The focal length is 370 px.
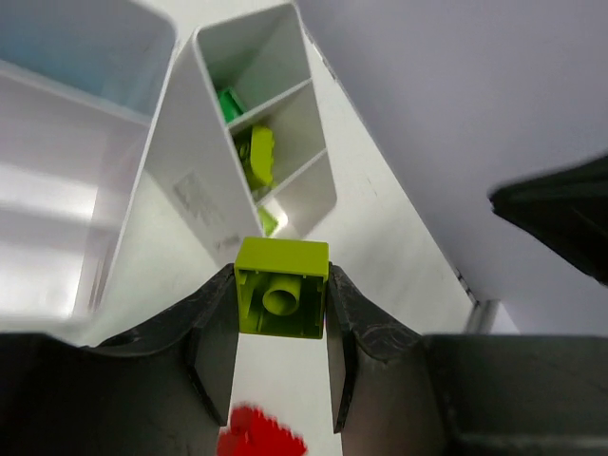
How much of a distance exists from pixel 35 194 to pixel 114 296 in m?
0.085

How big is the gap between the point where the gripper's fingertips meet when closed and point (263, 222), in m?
0.181

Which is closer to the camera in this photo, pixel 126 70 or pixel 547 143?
pixel 126 70

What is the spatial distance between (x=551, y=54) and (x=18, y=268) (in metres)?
0.515

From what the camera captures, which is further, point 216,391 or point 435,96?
point 435,96

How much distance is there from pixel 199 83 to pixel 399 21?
348mm

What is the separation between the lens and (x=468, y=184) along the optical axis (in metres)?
0.523

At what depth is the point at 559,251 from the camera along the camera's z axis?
214 mm

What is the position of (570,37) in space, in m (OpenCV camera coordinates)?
(0.277, -0.196, 0.374)

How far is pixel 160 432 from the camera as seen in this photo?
6.7 centimetres

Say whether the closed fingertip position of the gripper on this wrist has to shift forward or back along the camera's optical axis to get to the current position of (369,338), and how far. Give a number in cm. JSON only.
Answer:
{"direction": "back", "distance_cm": 7.3}

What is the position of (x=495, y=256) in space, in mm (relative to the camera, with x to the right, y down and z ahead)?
(305, 38, 569)

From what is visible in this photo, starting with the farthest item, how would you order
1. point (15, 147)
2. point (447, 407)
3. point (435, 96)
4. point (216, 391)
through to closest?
point (435, 96)
point (15, 147)
point (216, 391)
point (447, 407)

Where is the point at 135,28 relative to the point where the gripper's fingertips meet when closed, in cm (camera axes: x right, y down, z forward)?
(-7.7, -12.0, 3.8)

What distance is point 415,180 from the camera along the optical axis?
1.837 ft

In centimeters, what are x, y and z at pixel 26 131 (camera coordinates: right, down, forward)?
(-14.2, -5.3, 19.4)

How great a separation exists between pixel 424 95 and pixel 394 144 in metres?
0.083

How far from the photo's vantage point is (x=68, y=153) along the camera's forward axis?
21.7 centimetres

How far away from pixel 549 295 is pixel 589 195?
1.518 feet

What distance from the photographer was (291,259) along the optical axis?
12.9 centimetres

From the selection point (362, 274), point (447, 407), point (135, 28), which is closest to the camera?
point (447, 407)

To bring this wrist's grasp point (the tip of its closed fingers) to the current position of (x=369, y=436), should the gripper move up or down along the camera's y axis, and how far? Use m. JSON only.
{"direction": "down", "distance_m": 0.020}

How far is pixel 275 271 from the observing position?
0.125 m

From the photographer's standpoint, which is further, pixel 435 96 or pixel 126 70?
pixel 435 96

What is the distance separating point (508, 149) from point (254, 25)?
0.375 meters

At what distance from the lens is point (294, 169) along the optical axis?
322 millimetres

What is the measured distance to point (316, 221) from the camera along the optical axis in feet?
1.048
